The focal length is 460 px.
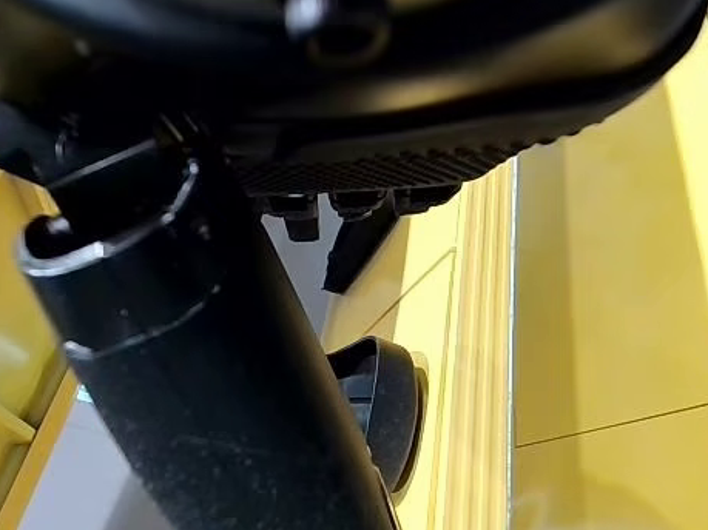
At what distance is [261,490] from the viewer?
6.8 cm

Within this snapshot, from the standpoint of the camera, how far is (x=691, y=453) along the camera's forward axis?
0.55 meters

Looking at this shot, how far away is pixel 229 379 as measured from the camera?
0.06 m

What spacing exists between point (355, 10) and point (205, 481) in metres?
0.06

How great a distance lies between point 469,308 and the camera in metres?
0.40

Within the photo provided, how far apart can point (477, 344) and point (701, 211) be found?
477mm

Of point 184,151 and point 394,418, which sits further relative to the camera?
point 394,418

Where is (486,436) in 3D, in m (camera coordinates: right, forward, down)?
(0.099, 0.350, 0.129)

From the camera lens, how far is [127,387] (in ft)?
0.19

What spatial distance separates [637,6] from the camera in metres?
0.06

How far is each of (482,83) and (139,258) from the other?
4.4 cm

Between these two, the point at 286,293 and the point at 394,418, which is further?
the point at 394,418

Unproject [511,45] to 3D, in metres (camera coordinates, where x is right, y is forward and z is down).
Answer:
(0.017, 0.055, -0.023)

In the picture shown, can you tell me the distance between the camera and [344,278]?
75.8 cm

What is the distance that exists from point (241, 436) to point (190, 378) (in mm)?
12

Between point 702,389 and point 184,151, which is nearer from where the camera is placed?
point 184,151

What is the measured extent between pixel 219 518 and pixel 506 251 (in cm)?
42.3

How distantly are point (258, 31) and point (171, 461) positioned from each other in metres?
0.06

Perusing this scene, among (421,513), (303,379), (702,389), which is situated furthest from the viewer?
(702,389)

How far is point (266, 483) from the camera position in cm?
6.8

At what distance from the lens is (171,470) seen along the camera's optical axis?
64mm

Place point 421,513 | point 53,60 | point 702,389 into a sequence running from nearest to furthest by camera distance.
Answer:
point 53,60, point 421,513, point 702,389

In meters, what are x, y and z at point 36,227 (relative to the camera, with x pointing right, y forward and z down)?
(-0.042, 0.059, -0.005)
